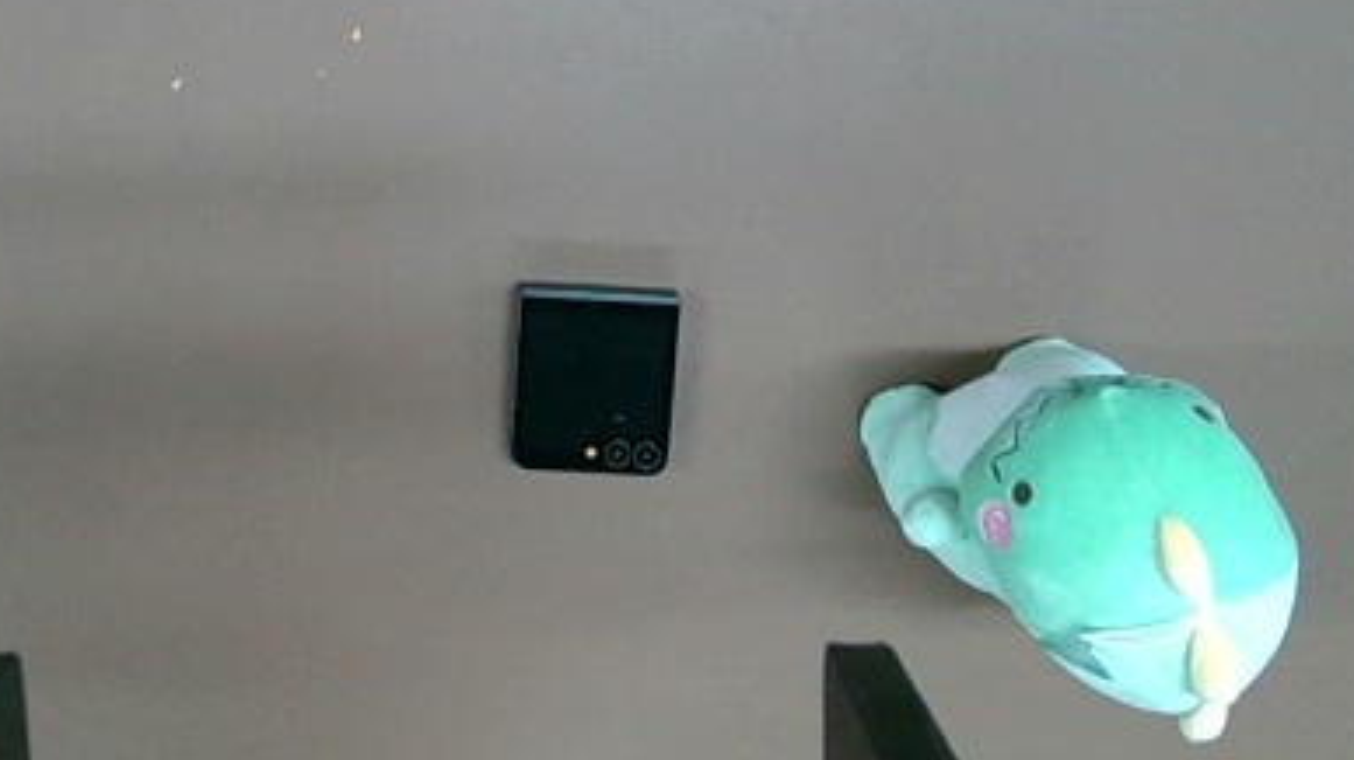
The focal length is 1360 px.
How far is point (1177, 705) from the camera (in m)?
0.451
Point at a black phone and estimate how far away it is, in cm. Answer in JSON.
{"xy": [596, 348], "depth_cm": 59.8}
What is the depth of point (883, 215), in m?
0.600
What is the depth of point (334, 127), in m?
0.595
